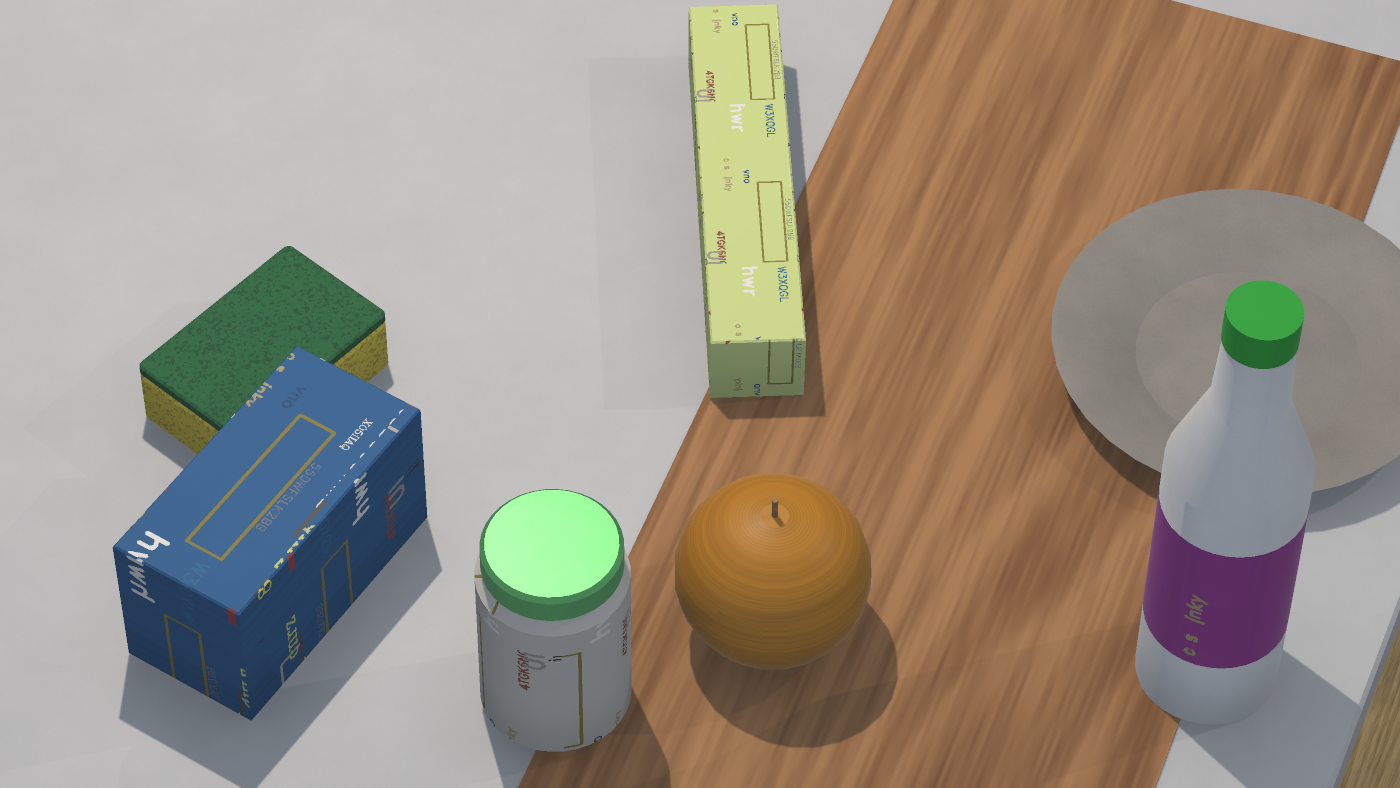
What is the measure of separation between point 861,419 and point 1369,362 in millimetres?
227

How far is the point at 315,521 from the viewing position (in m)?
1.833

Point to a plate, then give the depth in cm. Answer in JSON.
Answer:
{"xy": [1172, 309], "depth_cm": 200.0}

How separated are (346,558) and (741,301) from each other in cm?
21.5

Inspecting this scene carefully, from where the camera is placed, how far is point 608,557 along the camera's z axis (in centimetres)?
178.2

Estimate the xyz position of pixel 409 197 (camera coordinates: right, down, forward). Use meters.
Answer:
(-0.133, -0.090, 2.045)

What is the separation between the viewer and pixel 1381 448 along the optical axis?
1936mm

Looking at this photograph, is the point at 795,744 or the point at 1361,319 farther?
the point at 1361,319

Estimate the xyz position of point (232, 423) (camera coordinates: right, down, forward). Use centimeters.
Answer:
(-19.5, 1.2, 186.5)

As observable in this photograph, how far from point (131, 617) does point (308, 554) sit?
83 millimetres

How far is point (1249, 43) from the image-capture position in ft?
6.922

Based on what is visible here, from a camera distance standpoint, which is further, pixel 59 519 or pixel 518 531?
pixel 59 519

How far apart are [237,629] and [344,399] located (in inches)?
4.65

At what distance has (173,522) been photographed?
1832 mm

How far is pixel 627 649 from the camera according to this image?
71.90 inches

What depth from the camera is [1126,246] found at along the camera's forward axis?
2.010 meters

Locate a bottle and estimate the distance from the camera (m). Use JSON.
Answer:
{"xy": [1230, 522], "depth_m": 1.757}

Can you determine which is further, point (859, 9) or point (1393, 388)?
point (859, 9)

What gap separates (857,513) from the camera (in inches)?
76.02
